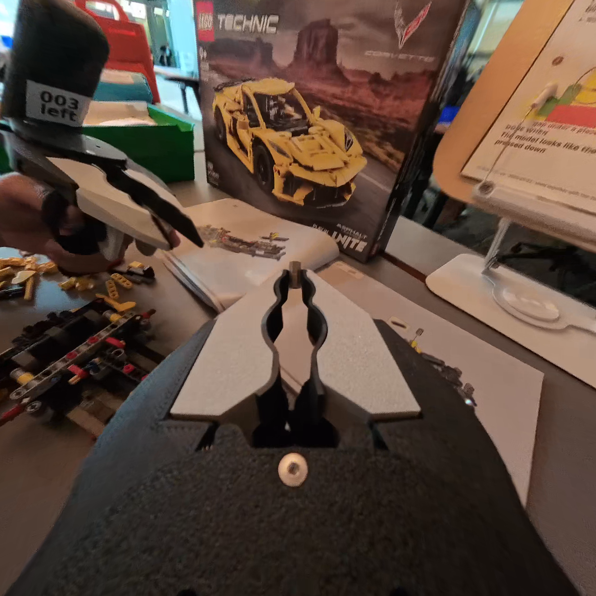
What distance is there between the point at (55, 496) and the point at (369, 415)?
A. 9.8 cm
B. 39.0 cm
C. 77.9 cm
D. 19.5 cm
D. 19.5 cm
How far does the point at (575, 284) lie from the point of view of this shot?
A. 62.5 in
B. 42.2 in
A. 62.5 in
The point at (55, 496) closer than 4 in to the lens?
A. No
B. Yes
A. No
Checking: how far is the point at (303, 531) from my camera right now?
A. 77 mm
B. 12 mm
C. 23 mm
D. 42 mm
D. 42 mm
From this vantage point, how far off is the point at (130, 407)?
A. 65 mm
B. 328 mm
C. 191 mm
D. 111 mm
A. 65 mm
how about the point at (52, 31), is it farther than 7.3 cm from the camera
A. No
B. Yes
B. Yes
